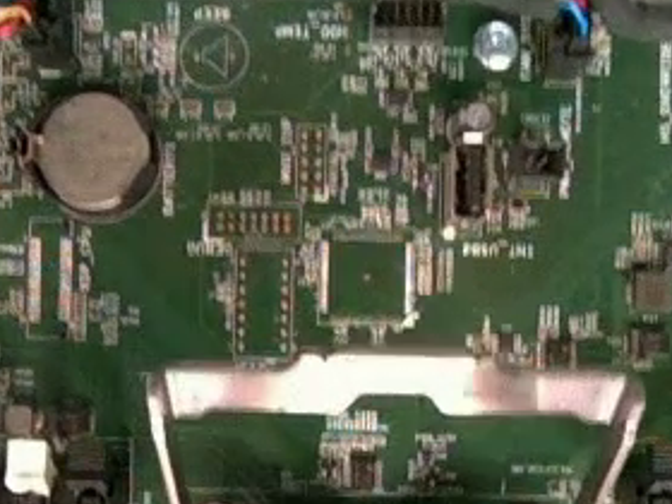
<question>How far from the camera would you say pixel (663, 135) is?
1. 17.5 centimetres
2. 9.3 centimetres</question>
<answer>1</answer>
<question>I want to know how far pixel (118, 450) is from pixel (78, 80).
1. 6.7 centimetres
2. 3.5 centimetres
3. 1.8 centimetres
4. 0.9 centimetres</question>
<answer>1</answer>
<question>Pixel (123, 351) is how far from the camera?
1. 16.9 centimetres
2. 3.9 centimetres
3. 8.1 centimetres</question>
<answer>1</answer>
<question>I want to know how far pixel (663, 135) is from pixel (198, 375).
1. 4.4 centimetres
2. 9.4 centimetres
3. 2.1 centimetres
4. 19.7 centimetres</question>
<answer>2</answer>
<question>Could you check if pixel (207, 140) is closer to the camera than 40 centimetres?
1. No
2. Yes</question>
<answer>2</answer>
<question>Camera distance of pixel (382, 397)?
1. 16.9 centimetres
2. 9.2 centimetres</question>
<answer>1</answer>
